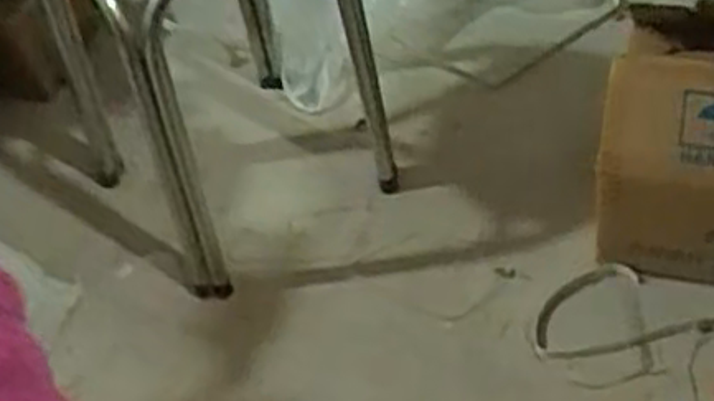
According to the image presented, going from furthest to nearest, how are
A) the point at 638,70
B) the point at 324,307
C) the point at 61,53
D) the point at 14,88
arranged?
the point at 14,88 > the point at 61,53 > the point at 324,307 > the point at 638,70

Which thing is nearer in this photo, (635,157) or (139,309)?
(635,157)

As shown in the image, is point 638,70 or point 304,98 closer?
point 638,70

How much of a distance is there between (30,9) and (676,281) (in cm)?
91.8

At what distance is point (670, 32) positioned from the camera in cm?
119.1

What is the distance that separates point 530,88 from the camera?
147.9cm

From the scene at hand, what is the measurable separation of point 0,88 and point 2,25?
0.580 ft

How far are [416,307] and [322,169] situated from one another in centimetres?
27.3

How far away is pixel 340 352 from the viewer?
4.007ft

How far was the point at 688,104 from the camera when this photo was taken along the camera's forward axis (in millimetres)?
1079

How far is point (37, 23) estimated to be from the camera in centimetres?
140.7

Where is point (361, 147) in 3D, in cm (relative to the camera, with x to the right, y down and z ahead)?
(0.8, -7.4, 141.9)

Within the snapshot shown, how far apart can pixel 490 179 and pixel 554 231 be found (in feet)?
0.427

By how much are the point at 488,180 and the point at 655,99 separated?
1.122 ft

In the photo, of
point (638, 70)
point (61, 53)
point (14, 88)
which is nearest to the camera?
point (638, 70)

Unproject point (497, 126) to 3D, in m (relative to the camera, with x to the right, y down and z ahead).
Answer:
(0.203, -0.107, 1.446)

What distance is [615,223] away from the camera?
121.1 centimetres

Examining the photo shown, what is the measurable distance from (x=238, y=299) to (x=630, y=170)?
1.710ft

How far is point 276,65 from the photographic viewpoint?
1.539 meters

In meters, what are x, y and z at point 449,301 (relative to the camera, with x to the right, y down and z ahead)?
(0.116, 0.124, 1.257)

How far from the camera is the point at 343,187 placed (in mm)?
1390

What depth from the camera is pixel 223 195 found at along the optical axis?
1440mm
